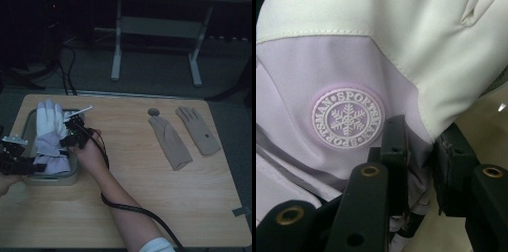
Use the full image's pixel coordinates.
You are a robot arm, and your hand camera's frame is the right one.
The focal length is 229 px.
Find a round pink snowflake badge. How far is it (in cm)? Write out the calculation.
Location: (347, 119)
Endpoints: (312, 118), (382, 118)
Apparent size = 382 − 312 = 70 px
Real size ≈ 2.8 cm
Depth = focal length × real size / apparent size = 229 × 2.8 / 70 = 9.2 cm
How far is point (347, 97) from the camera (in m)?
0.089
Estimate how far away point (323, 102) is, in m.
0.089
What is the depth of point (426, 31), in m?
0.083
